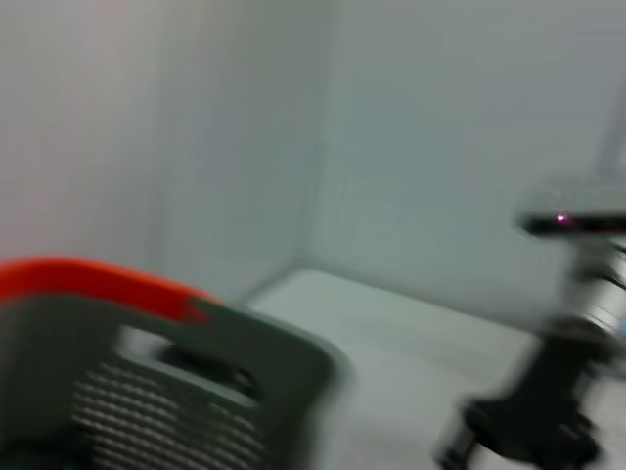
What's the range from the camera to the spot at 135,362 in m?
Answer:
0.415 metres.
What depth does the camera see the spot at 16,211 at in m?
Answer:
0.446 metres.
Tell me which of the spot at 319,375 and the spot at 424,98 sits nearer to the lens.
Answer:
The spot at 319,375.
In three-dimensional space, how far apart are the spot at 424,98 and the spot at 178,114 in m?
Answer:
0.358 metres.
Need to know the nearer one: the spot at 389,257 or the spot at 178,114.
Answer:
The spot at 178,114.
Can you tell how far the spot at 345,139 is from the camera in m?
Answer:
0.861 metres.
